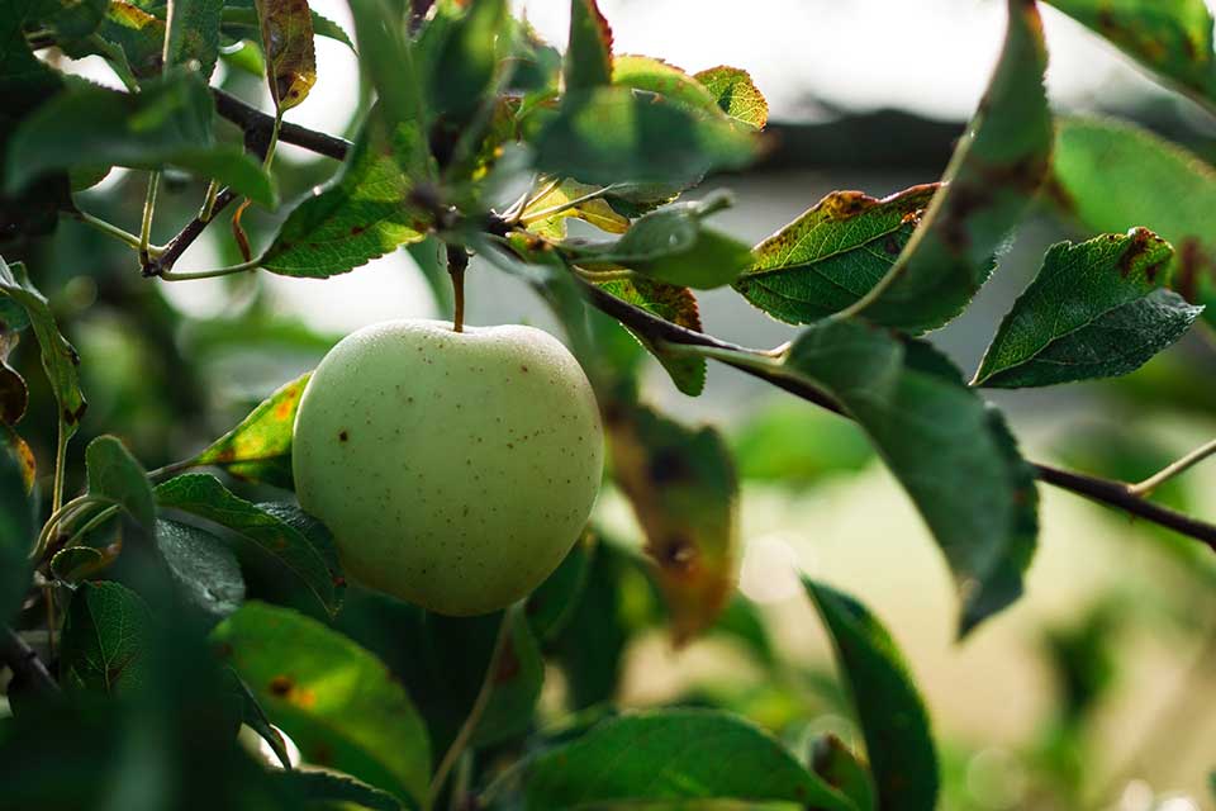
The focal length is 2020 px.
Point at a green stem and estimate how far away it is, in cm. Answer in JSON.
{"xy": [212, 273], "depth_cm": 47.1}
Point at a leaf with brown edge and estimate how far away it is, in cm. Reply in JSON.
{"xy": [679, 510], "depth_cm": 44.5}
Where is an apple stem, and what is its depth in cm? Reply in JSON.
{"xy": [457, 283], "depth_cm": 48.2}
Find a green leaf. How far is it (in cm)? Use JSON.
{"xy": [932, 453], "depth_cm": 37.3}
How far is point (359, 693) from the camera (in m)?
0.416
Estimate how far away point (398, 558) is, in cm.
47.6
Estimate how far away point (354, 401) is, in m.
0.473
